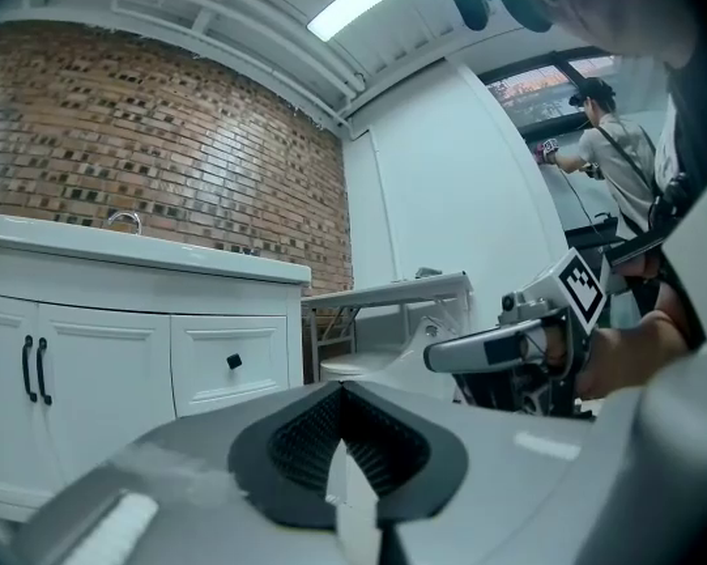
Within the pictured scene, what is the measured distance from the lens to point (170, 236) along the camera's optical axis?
0.619 metres

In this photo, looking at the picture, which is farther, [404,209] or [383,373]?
[404,209]

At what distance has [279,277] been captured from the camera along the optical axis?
496mm

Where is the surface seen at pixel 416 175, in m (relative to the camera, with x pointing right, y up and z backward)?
(0.467, 0.767, -1.312)

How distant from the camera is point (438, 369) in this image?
0.523 ft

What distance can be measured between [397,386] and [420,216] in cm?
106.3

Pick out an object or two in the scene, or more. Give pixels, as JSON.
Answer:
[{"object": "vanity", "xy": [106, 335]}]

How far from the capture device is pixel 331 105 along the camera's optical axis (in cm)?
164.7

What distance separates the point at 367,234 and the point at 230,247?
98.9cm

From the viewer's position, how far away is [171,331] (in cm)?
29.9

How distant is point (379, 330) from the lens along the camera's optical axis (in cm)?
134.2

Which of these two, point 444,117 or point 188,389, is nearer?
point 188,389

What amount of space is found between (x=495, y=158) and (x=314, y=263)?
4.469 ft

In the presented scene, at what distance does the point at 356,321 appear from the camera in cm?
144.1

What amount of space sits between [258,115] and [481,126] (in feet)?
5.112

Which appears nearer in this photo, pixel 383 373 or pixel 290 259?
pixel 383 373

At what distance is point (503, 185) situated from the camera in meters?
0.986

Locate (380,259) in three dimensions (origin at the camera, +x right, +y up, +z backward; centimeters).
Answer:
(19.9, 16.4, -141.9)
